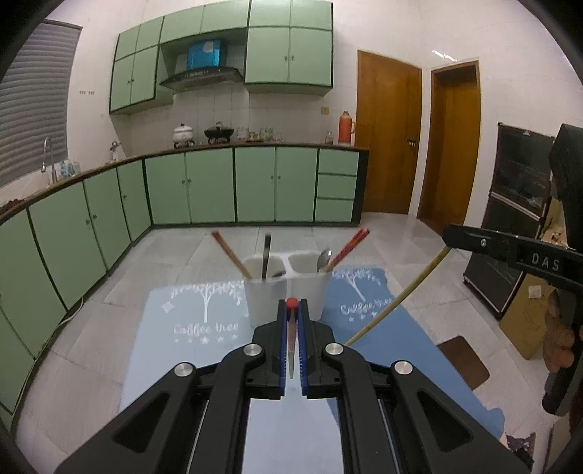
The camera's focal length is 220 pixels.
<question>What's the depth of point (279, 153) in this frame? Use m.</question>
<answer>About 1.792 metres</answer>
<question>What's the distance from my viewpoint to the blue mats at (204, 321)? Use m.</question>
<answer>About 0.402 metres</answer>
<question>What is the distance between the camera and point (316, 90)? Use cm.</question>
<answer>About 177.1 centimetres</answer>
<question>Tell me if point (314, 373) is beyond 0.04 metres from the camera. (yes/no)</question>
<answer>Yes</answer>
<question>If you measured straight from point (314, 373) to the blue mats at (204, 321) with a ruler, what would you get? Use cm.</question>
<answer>About 39.2 centimetres</answer>
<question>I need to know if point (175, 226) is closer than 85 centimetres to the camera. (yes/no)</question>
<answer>No</answer>
